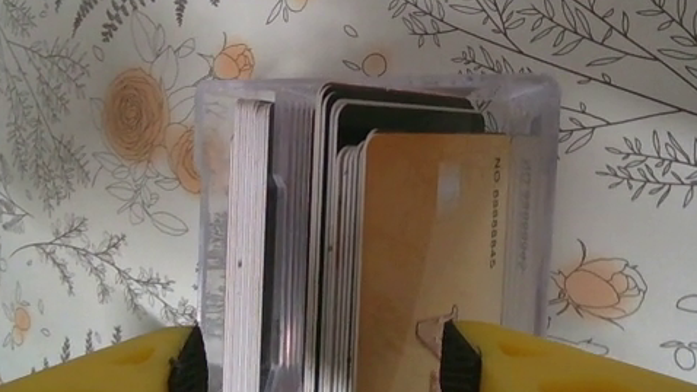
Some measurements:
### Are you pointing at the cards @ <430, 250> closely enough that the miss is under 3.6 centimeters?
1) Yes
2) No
1)

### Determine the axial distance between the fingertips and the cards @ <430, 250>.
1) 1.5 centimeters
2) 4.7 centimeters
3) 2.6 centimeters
1)

